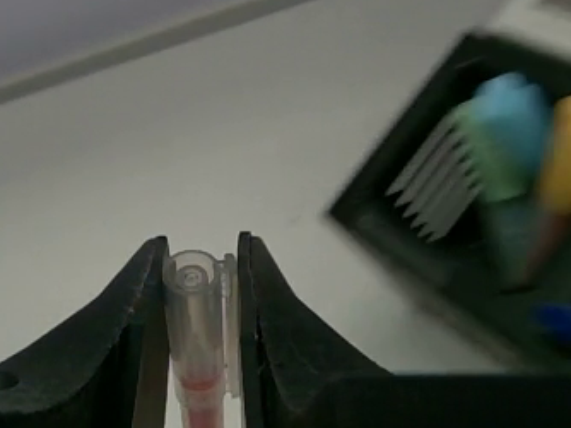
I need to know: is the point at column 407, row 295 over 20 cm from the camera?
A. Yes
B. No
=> A. Yes
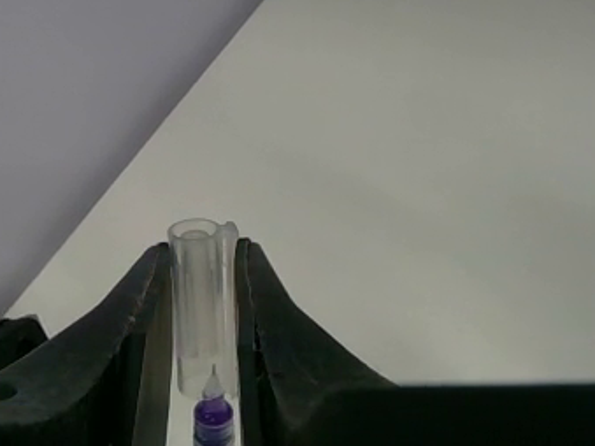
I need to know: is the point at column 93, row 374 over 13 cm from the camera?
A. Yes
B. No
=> B. No
